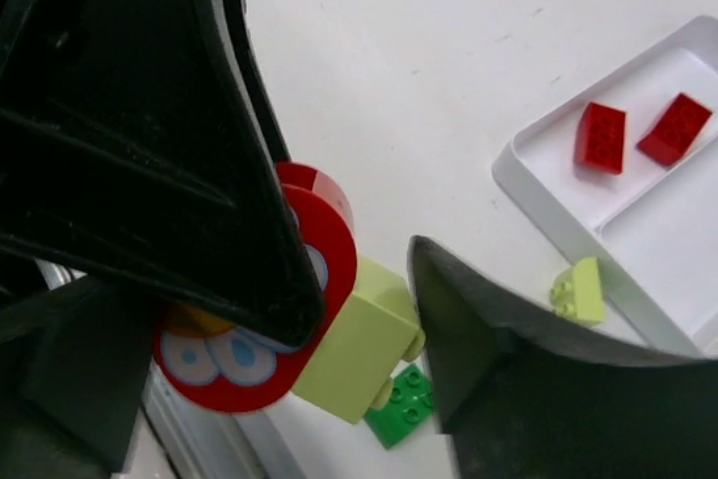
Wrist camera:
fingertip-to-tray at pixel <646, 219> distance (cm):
39.0
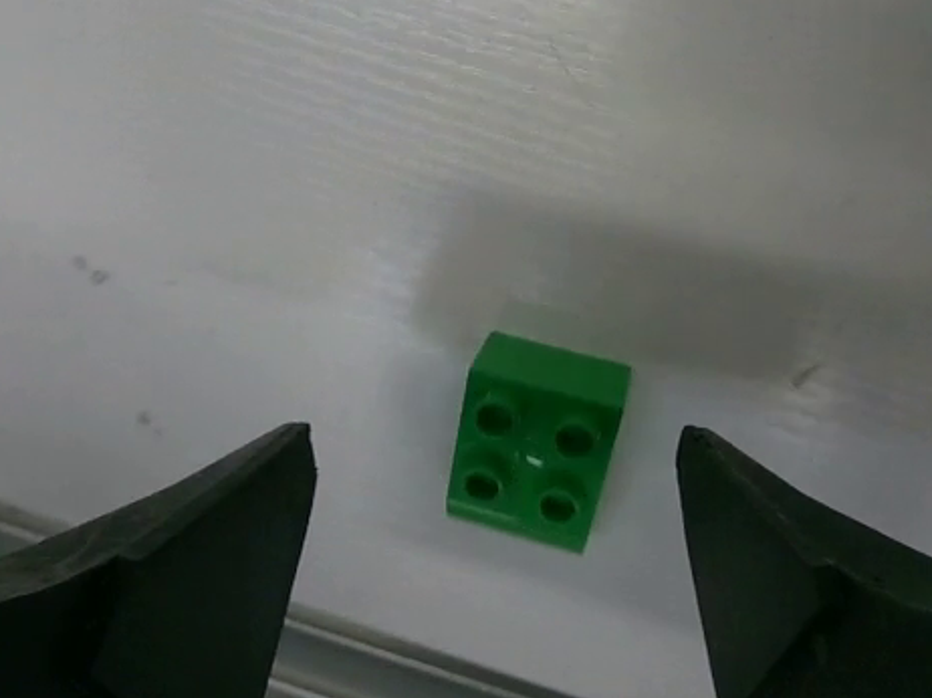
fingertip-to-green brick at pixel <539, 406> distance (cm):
1.5
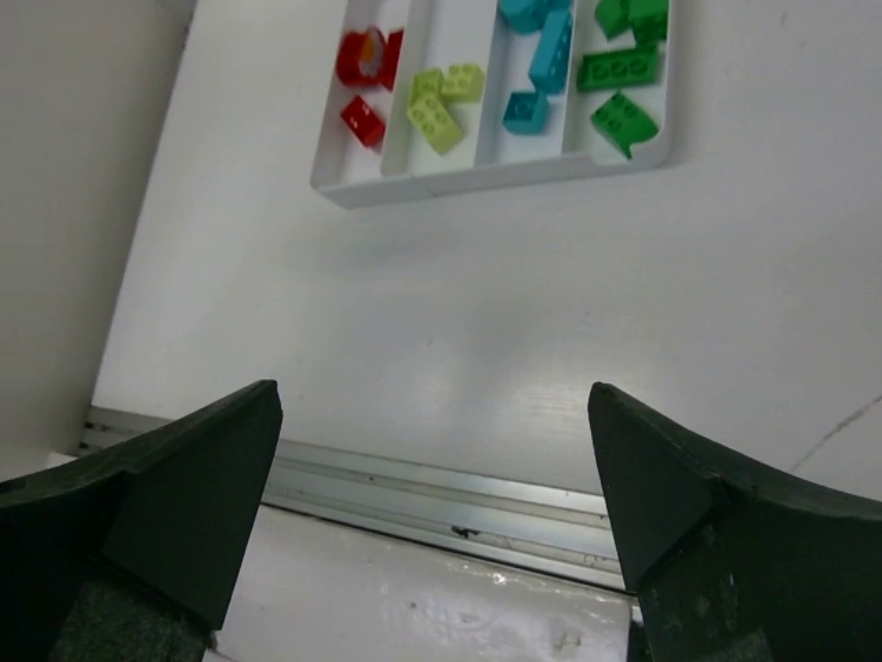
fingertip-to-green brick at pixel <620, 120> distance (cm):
36.5
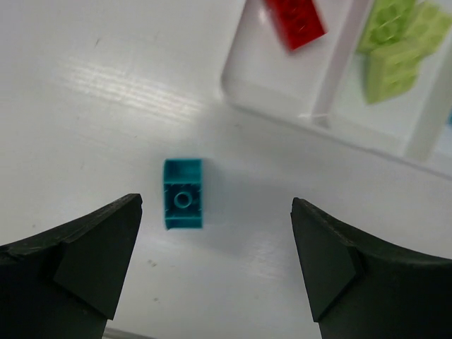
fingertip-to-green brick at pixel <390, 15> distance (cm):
21.7
